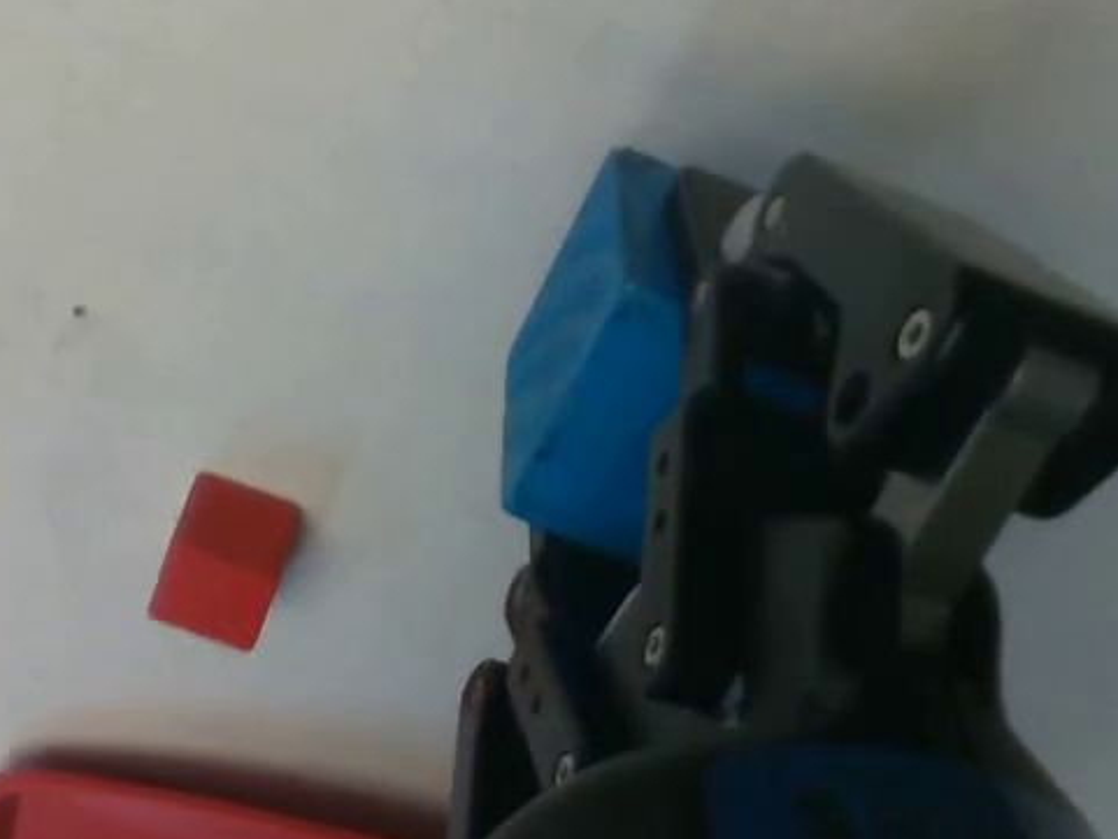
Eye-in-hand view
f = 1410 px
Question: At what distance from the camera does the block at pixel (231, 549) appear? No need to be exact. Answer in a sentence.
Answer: The z-distance from the camera to the block at pixel (231, 549) is 35 cm.

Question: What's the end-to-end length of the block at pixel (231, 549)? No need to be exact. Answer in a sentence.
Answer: The longest visible dimension of the block at pixel (231, 549) is 4 cm.

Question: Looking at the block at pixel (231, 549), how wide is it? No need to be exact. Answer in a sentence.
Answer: To fit around the block at pixel (231, 549), the fingers should spread 3 cm.

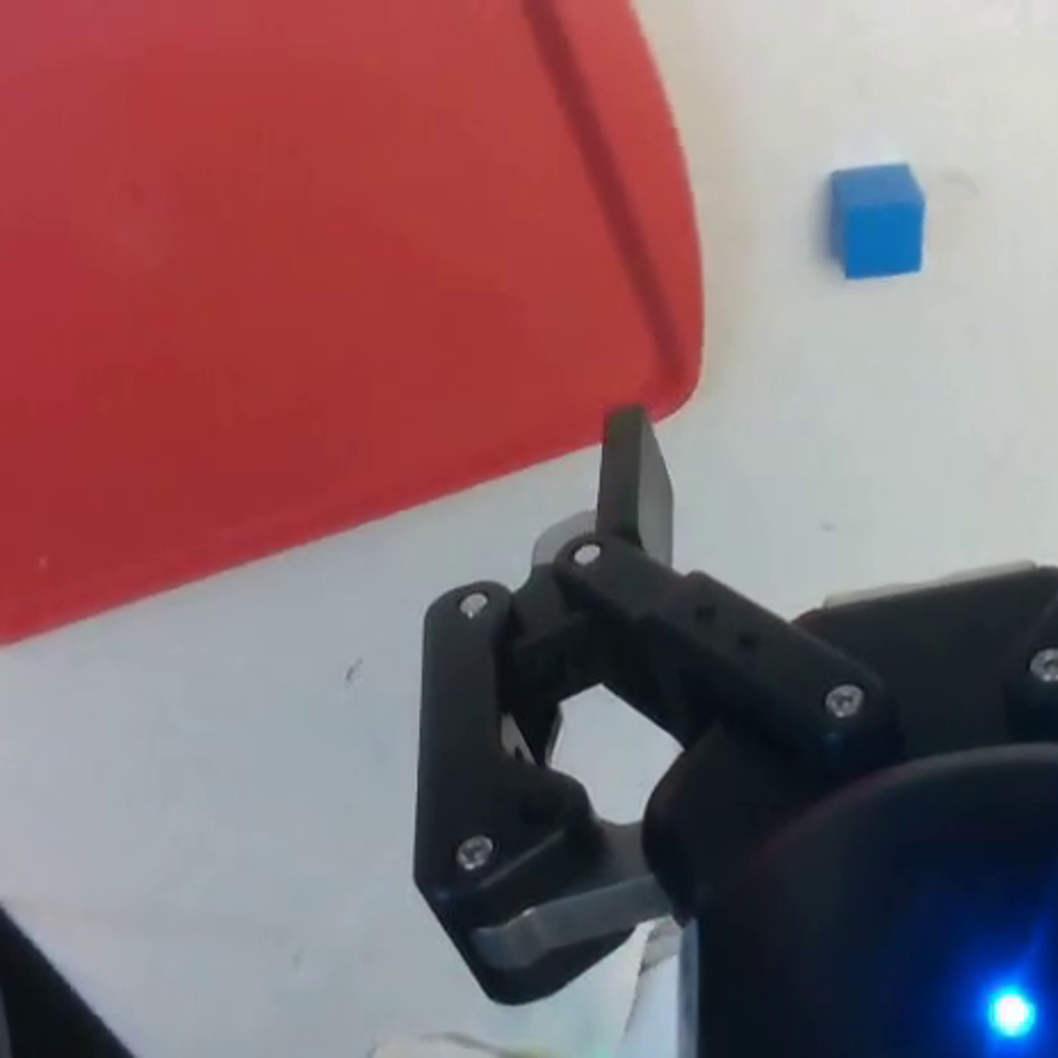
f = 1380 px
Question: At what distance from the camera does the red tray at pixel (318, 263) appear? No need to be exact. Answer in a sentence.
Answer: The z-distance from the camera to the red tray at pixel (318, 263) is 51 cm.

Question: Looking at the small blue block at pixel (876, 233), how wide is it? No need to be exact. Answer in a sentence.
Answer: To fit around the small blue block at pixel (876, 233), the fingers should spread 3 cm.

